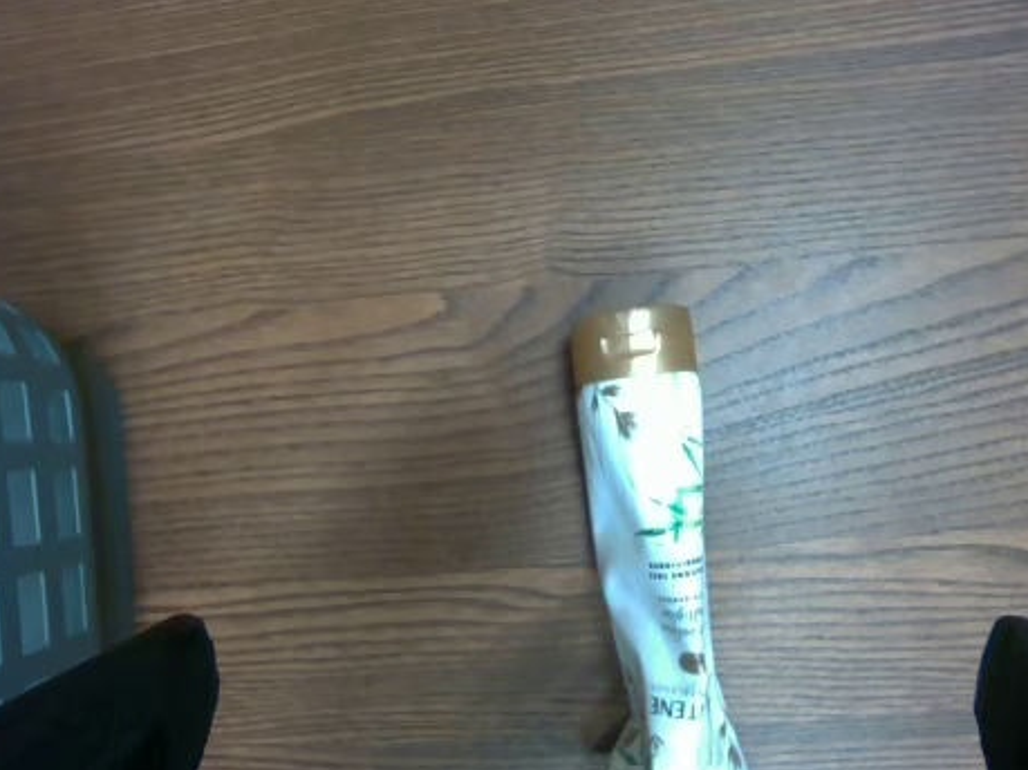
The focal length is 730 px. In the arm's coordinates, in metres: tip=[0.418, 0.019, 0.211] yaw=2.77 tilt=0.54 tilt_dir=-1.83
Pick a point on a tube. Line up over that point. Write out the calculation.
Tube: at (677, 757)
Spot straight below the gripper: (611, 530)
Error right in the picture ≈ 0.024 m
Error up in the picture ≈ -0.076 m
Picture right, in the arm's axes = (cos(yaw), sin(yaw)) = (cos(2.77), sin(2.77)) = (-0.932, 0.363)
Picture up, in the arm's axes = (-sin(yaw), cos(yaw)) = (-0.363, -0.932)
Move = error right × picture right + error up × picture up = 0.024 × (-0.932, 0.363) + (-0.076) × (-0.363, -0.932) = (0.005, 0.080) m
Target = tip + move = (0.418, 0.019) + (0.005, 0.080) = (0.423, 0.099) m
Distance to move = √(0.005² + 0.080²) = 0.080 m
Lined up before moving (within 0.02 m)? 0.080 ≥ 0.02, so no
